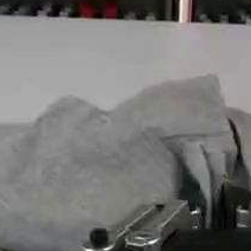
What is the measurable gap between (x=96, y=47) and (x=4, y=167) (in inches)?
9.38

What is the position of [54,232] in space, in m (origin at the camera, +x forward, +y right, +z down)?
(0.200, -0.033, 0.051)

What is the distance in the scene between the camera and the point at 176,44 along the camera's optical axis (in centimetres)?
46.9

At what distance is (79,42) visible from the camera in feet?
1.533

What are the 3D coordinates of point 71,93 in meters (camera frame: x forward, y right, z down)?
(0.351, -0.045, -0.028)

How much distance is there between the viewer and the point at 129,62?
41.4 cm

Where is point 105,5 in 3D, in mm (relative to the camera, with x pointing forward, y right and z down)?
(1357, -64, -409)

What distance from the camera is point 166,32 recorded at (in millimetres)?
505

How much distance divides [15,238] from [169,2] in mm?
1145

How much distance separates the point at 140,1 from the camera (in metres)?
1.439

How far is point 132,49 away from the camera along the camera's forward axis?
450 mm

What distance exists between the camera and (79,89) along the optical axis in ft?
1.177

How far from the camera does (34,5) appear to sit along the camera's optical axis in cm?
149.8

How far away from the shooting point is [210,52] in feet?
1.466

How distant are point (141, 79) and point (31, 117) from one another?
11.2 cm
